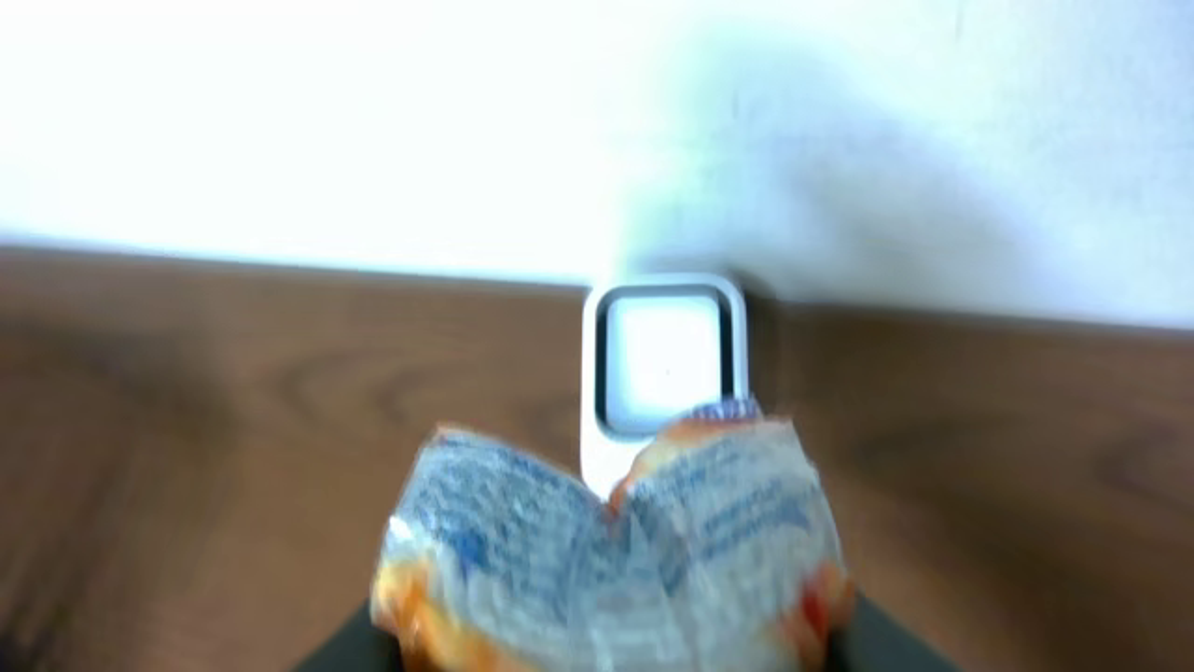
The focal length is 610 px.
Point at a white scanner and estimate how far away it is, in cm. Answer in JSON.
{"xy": [663, 364], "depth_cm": 31.7}
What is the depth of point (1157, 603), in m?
0.302
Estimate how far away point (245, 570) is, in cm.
37.4
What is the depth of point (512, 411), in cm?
39.9
